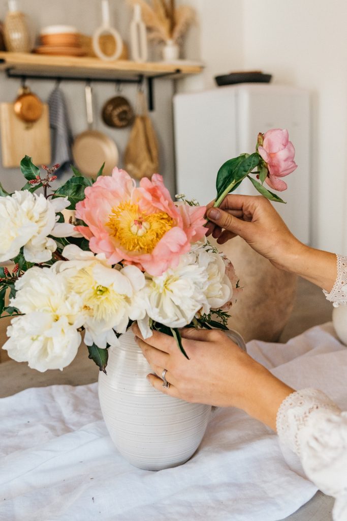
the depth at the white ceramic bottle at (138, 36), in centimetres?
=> 379.0 cm
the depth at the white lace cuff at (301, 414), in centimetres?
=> 145.8 cm
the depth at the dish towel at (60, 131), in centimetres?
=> 355.3 cm
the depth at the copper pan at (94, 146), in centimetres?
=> 375.1 cm
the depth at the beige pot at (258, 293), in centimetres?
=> 198.0 cm
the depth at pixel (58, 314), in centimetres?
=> 142.9 cm
